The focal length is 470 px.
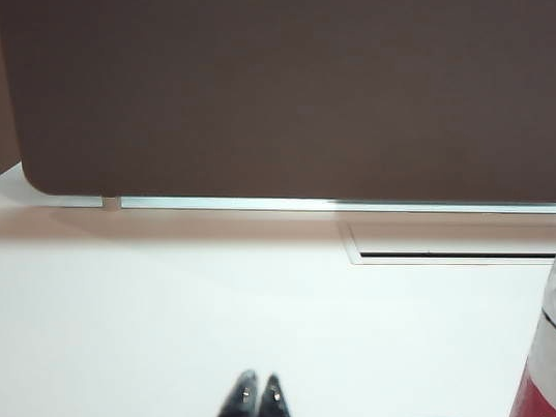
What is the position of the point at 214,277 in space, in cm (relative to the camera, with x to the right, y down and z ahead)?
(-6.6, 7.2, 49.5)

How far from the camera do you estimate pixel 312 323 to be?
424mm

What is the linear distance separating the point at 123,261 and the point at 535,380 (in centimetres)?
41.9

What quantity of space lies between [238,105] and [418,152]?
0.815 feet

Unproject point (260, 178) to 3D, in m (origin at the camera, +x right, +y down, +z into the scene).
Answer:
(-0.024, -0.041, 0.638)

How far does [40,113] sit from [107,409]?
1.314 ft

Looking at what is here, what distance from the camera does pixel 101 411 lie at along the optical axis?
0.330m

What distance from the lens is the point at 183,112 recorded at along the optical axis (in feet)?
1.948

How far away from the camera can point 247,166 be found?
62.9cm

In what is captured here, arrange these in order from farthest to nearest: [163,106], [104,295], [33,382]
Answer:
[163,106], [104,295], [33,382]

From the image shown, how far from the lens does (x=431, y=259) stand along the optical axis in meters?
0.547

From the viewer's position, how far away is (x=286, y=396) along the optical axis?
0.343m

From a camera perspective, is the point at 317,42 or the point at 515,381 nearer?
the point at 515,381

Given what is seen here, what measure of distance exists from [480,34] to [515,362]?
0.384m

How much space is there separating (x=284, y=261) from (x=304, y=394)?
20.3cm

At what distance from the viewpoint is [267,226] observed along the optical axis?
61.9 cm

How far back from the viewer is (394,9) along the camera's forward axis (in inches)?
21.36

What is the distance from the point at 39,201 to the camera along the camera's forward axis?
676 mm

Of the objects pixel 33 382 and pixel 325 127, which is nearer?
pixel 33 382

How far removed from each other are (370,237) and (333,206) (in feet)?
0.334

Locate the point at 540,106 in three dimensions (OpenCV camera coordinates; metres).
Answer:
(0.345, -0.135, 0.600)

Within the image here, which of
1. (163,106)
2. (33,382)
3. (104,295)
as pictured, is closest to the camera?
(33,382)

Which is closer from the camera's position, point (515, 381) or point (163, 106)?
point (515, 381)
